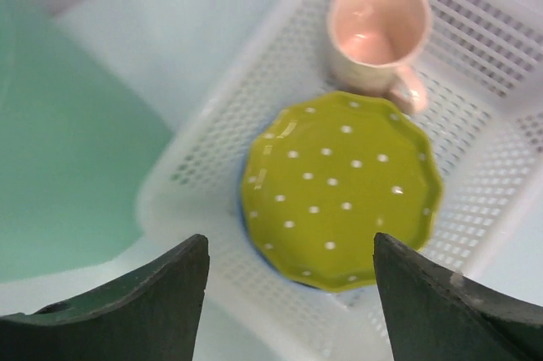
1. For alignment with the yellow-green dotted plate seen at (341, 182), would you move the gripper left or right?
Right.
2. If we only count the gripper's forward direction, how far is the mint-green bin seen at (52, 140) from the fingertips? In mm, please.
66 mm.
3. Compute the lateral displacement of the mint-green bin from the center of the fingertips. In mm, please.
Left: 130 mm.
